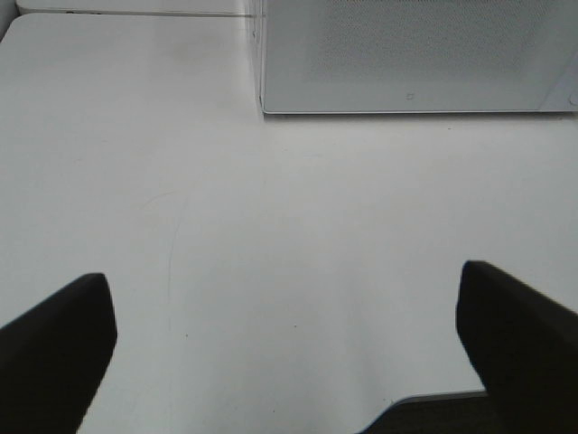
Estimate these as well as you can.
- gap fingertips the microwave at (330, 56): 394 mm
